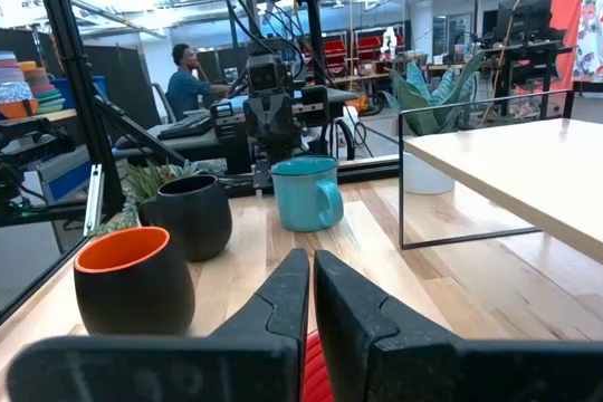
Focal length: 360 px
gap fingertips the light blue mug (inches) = 16.9
